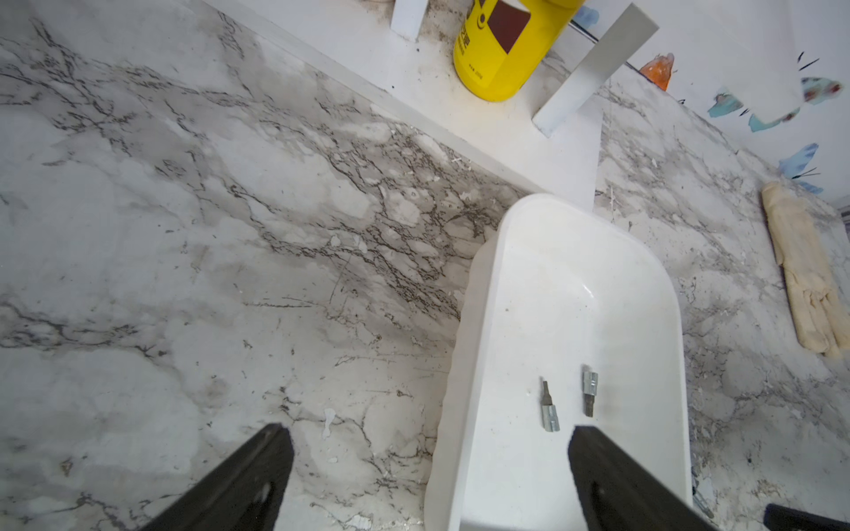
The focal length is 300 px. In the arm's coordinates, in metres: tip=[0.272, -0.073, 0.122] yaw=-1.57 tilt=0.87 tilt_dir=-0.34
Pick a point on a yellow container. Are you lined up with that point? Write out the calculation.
Yellow container: pixel (511, 30)
Spot straight below the gripper: (366, 409)
Offset right in the image ≈ 0.075 m
Offset up in the image ≈ 0.246 m
Image right, in the arm's axes = (cos(yaw), sin(yaw)) = (cos(-1.57), sin(-1.57)) = (0.001, -1.000)
Image up, in the arm's axes = (-sin(yaw), cos(yaw)) = (1.000, 0.001)
Move = offset right · image right + offset up · image up = 0.075 · (0.001, -1.000) + 0.246 · (1.000, 0.001) = (0.246, -0.075) m
Goal = tip + move = (0.272, -0.073) + (0.246, -0.075) = (0.518, -0.148) m
Distance to move = √(0.246² + (-0.075)²) = 0.257 m
Lined up (within 0.02 m)? 0.257 ≥ 0.02, so no
